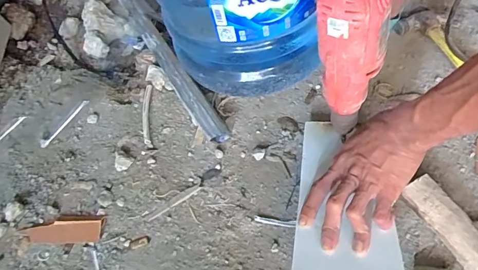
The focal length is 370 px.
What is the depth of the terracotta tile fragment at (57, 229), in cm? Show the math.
Opposite edges: (20, 231), (102, 231)
Physical span: about 11.3 cm
Span in the image = 102 - 20 = 82 px
Distance = focal length * physical span / span in the image = 370 * 11.3 / 82 = 51.0 cm
